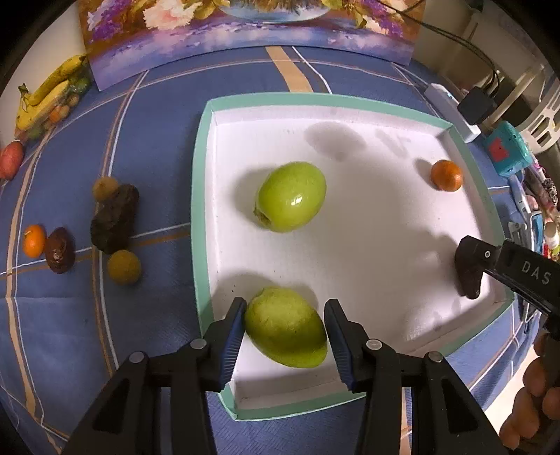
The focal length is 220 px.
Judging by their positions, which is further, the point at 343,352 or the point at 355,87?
the point at 355,87

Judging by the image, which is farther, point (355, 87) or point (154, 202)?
point (355, 87)

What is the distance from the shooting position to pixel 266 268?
0.14 metres

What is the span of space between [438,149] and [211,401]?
338mm

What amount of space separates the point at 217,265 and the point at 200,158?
0.07 m

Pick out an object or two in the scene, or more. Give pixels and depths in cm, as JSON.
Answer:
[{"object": "small orange", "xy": [446, 175], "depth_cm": 15.4}, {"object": "glossy green fruit", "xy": [289, 196], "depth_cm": 11.6}]

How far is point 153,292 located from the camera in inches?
5.02

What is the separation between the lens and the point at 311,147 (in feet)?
0.55

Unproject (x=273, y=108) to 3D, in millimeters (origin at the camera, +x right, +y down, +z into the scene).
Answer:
(-9, -121, 161)

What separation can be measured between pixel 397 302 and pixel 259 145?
16.5 centimetres

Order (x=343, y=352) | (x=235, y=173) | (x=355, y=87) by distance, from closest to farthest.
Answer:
(x=343, y=352), (x=235, y=173), (x=355, y=87)

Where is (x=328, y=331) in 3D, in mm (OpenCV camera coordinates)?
(23, 44, 103)

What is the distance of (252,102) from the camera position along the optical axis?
0.497 ft

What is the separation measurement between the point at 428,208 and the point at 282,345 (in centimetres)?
17.4

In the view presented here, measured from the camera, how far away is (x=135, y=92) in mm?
177

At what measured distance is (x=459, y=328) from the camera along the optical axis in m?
0.14

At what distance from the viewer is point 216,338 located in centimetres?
8.0

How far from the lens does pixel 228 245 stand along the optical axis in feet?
0.46
